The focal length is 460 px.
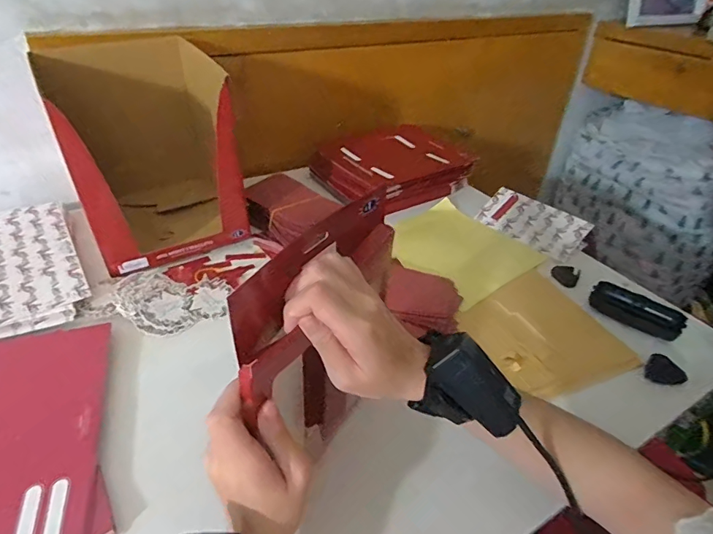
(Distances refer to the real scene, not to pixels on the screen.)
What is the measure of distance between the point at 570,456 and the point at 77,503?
39.9cm

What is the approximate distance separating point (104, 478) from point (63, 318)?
0.23 meters

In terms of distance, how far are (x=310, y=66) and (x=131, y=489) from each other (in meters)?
0.83

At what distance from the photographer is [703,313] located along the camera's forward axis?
135.4 centimetres

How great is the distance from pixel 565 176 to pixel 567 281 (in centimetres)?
95.9

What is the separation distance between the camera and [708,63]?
3.704ft

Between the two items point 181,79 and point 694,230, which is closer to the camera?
point 181,79

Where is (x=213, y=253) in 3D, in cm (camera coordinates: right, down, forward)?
(-21.6, -2.0, 69.0)

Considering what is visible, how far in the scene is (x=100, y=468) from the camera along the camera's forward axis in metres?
0.41

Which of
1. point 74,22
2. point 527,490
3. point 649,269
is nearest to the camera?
point 527,490

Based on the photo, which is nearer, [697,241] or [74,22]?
[74,22]

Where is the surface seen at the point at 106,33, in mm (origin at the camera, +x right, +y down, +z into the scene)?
(-371, -346, 676)

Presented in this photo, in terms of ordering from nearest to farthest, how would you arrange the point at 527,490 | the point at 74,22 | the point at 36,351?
1. the point at 527,490
2. the point at 36,351
3. the point at 74,22

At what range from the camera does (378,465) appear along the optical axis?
39.0cm

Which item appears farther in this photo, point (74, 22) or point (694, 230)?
point (694, 230)

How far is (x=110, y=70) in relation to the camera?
0.68 meters

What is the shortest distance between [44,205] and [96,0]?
0.31m

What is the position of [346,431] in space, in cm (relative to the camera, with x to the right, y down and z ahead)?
(-0.9, 14.3, 39.5)

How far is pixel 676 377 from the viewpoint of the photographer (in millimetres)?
518

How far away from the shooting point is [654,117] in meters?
1.33

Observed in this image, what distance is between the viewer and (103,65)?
2.216ft

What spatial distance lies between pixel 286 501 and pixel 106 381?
28.4 centimetres

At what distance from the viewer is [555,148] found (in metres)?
1.48
